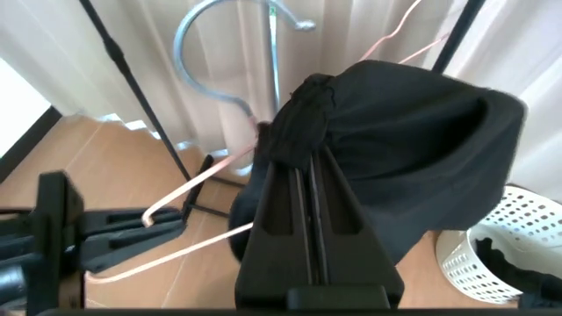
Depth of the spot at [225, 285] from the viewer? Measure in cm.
114.7 cm.
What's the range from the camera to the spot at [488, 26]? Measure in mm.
593 mm.
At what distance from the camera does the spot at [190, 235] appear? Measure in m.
1.257 m.
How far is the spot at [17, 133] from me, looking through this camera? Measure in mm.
1306 mm.
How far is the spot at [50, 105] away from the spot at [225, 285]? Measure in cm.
128.8 cm.
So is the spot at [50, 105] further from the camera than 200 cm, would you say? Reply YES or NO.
NO.
